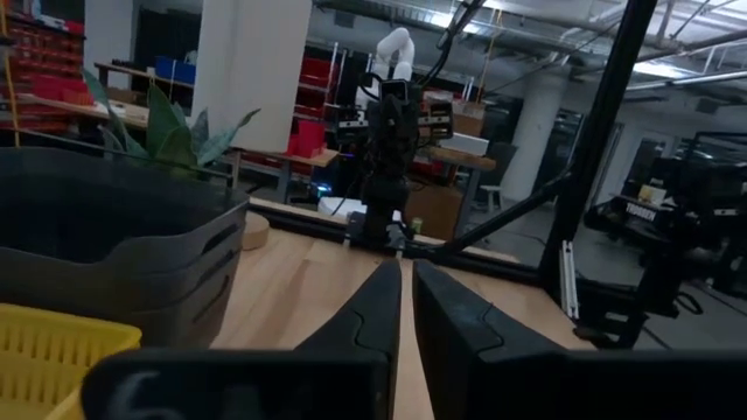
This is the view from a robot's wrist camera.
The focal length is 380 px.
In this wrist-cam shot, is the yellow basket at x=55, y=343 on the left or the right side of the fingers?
Left.
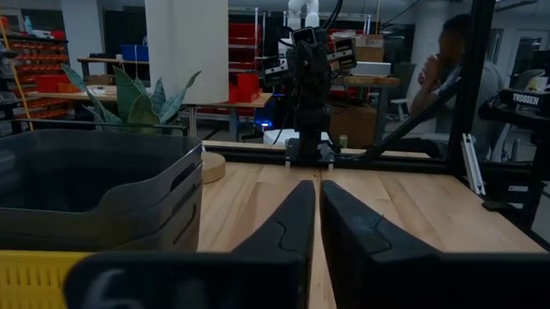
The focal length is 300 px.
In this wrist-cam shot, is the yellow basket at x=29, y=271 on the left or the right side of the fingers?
Left.
